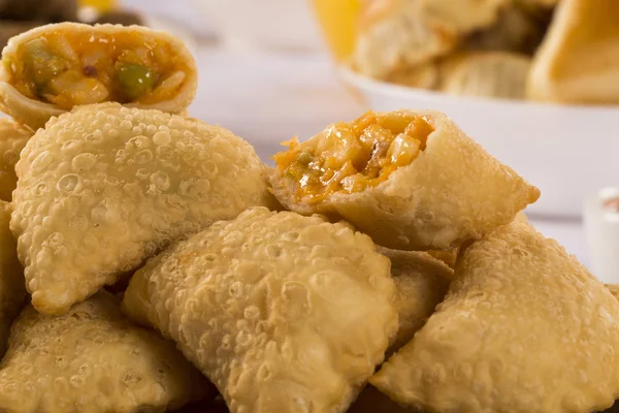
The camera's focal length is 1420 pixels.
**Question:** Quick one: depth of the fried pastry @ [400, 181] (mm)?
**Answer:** 347 mm

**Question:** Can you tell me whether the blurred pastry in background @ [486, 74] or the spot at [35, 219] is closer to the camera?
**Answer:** the spot at [35, 219]

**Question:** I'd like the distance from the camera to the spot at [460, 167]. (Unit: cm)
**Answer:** 35.3 cm

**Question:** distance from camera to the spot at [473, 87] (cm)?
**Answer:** 69.2 cm

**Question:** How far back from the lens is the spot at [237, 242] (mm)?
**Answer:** 347 mm

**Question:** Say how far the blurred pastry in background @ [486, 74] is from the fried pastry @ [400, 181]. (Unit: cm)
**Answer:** 35.5 cm

